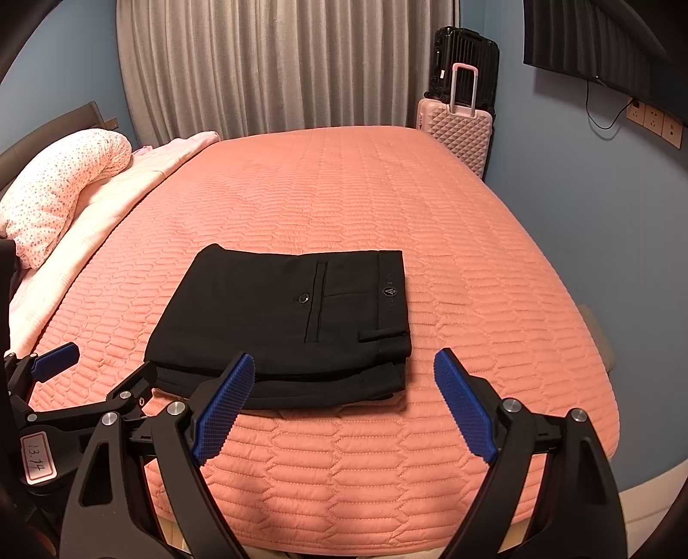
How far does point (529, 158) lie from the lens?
972 mm

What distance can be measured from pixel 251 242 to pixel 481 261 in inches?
17.12

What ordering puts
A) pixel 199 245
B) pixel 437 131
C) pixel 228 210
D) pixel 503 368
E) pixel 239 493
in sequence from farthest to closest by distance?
1. pixel 437 131
2. pixel 228 210
3. pixel 199 245
4. pixel 503 368
5. pixel 239 493

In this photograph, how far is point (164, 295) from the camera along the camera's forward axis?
39.1cm

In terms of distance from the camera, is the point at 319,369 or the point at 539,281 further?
the point at 539,281

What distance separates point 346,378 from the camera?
26.2 cm

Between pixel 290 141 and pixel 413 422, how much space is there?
1.145 m

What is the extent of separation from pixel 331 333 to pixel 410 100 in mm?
1708

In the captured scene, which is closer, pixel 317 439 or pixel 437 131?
pixel 317 439

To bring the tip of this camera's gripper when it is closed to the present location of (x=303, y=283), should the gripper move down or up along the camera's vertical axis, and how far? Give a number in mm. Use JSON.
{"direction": "up", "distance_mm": 33}

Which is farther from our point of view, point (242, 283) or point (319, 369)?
point (242, 283)

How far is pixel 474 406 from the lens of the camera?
77 mm

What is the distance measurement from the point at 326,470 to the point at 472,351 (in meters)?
0.230

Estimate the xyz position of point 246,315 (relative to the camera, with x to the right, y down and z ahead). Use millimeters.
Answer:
(-121, 44, 318)

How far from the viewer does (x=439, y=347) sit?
12.52 inches

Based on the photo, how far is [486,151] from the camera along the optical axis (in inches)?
50.68

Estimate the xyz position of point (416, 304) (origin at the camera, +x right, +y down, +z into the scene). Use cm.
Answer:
(10.6, 3.5, 37.1)

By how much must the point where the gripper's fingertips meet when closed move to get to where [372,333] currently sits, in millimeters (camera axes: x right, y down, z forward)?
(30, 20, 149)

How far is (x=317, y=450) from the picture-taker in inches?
9.06

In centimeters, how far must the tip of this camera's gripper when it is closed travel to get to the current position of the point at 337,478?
17.6

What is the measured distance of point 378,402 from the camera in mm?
268

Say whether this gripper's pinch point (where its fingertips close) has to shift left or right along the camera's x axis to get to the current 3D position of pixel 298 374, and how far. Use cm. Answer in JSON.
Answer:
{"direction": "left", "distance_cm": 4.6}

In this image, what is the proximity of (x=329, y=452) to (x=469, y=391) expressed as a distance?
0.678 feet

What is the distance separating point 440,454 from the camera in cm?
21.9

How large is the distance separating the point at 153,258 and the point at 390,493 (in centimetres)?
59.5

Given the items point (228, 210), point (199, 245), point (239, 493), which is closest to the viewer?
point (239, 493)

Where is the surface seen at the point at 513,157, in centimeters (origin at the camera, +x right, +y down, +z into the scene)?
(92.5, -66.6, 110.4)
